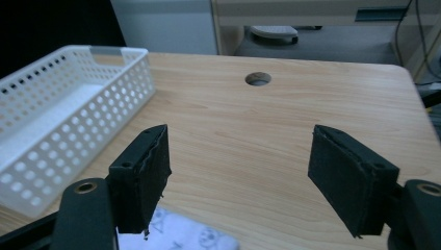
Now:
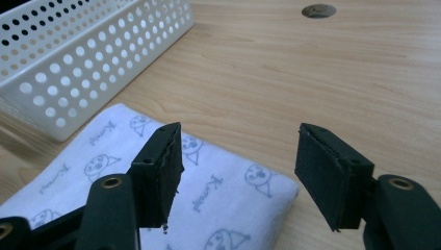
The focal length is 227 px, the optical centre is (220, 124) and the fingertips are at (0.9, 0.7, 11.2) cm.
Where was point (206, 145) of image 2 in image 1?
[169, 214]
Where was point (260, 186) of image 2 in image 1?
[210, 248]
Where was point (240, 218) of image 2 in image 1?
out of view
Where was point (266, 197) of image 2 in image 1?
out of view
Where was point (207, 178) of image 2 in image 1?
[170, 244]
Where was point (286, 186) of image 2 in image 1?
[229, 246]
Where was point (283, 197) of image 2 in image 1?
out of view
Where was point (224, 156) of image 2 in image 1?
[183, 223]
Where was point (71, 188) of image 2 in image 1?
out of view
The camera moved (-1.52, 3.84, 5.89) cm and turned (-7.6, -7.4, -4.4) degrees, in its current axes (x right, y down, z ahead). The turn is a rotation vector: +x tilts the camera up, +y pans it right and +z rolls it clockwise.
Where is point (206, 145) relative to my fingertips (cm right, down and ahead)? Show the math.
In image 1: (169, 214)
Lens distortion: small
Without the rotation = (169, 214) rotated by (7.6, 7.4, 4.4) degrees = (195, 176)
Parallax in y = 176 - 145 = 31 px
Pixels from centre = 176 - 124 = 52 px
Depth = (focal length · move down - pixels from centre · move ahead) / parallax = (227 · 3.84 - 52 · 5.89) / 31 = (871.68 - 306.28) / 31 = 565.4 / 31 = 18.2 cm
Right of the camera = (x - centre x) · depth / focal length = (206 - 220) · 18.2 / 227 = -1.1 cm
Down from the camera = (y - centre y) · depth / focal length = (145 - 124) · 18.2 / 227 = 1.7 cm
From the fingertips = (right, down, depth) - fingertips = (-1.1, 1.7, 18.2) - (0.9, 0.7, 11.2) = (-2.0, 1.0, 7.0) cm
Between the fingers? no
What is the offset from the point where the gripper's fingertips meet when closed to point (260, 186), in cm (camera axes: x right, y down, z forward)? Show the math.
In image 1: (210, 248)
Lens distortion: small
Without the rotation = (210, 248) rotated by (7.6, 7.4, 4.4) degrees = (231, 211)
Parallax in x = 231 - 260 = -29 px
Pixels from centre = 231 - 220 = 11 px
Depth = (focal length · move right - pixels from centre · move ahead) / parallax = (227 · (-1.52) - 11 · 5.89) / (-29) = (-345.04 - 64.79) / (-29) = -409.83 / (-29) = 14.1 cm
Right of the camera = (x - centre x) · depth / focal length = (260 - 220) · 14.1 / 227 = 2.5 cm
Down from the camera = (y - centre y) · depth / focal length = (186 - 124) · 14.1 / 227 = 3.9 cm
From the fingertips = (right, down, depth) - fingertips = (2.5, 3.9, 14.1) - (0.9, 0.7, 11.2) = (1.6, 3.2, 2.9) cm
Between the fingers? no
